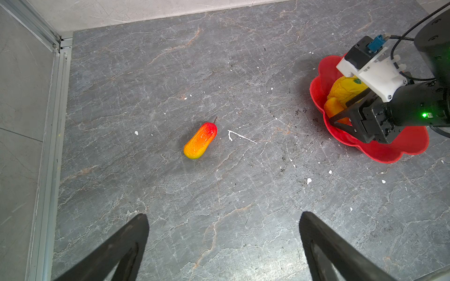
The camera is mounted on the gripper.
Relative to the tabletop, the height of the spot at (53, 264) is 0.0 cm.
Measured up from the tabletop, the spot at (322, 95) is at 2.0 cm.
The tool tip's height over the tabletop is 22.4 cm.
